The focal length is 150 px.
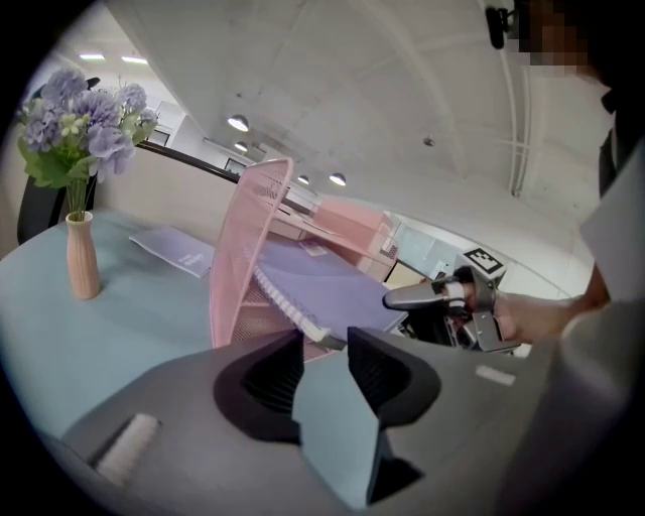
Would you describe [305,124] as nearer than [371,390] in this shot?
No

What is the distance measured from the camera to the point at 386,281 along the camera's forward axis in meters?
1.261

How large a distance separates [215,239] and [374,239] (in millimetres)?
547

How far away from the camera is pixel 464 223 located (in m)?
2.607

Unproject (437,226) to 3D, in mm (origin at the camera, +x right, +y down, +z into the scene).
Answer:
(2672, -706, 3066)

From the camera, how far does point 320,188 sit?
6.400 metres

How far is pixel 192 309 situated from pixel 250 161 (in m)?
7.337

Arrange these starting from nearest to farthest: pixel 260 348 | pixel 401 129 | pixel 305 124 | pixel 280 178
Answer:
1. pixel 260 348
2. pixel 280 178
3. pixel 401 129
4. pixel 305 124

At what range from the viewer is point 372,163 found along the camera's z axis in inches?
168.61

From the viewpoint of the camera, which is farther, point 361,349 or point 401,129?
point 401,129

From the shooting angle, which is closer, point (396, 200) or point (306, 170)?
point (396, 200)

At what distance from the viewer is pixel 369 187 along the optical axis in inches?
181.36

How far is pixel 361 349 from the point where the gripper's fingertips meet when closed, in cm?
3.2

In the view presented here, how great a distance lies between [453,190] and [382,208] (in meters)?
1.954

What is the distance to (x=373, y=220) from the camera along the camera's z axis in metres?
0.317

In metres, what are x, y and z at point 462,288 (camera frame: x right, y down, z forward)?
(0.178, 0.043, 0.155)

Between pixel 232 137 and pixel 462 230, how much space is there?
25.267 feet

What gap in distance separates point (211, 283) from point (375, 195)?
4.951m

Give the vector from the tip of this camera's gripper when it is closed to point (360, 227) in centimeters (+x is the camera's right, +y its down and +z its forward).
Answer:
(7.2, -11.9, 22.4)

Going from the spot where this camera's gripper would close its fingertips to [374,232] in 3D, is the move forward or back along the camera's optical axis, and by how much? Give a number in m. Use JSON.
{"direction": "forward", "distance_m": 0.198}

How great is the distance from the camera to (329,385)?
22.6cm

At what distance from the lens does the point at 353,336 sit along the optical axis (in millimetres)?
89

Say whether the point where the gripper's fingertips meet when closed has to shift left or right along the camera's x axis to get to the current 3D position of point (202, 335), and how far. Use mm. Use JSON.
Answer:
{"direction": "left", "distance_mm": 215}

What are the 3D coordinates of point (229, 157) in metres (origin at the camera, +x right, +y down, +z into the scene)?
(-4.046, -4.170, 5.110)

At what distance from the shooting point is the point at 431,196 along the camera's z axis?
3.169 metres

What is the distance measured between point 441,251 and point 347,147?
4.391 metres

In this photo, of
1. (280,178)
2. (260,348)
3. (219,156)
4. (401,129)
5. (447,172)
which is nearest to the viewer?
(260,348)
